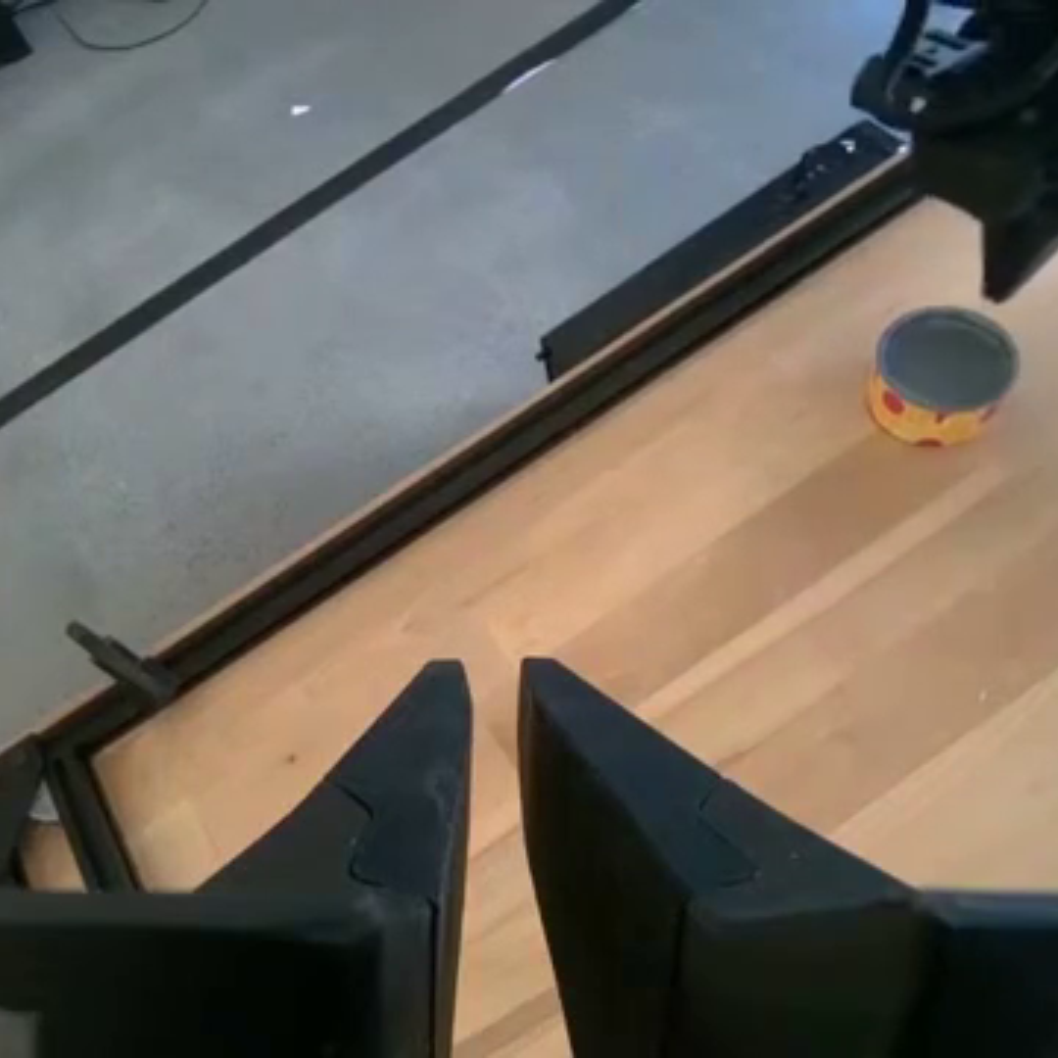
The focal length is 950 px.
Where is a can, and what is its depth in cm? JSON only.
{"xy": [947, 365], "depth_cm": 47.3}
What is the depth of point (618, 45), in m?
1.994
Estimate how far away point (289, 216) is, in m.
1.993
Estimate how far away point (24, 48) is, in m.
2.533
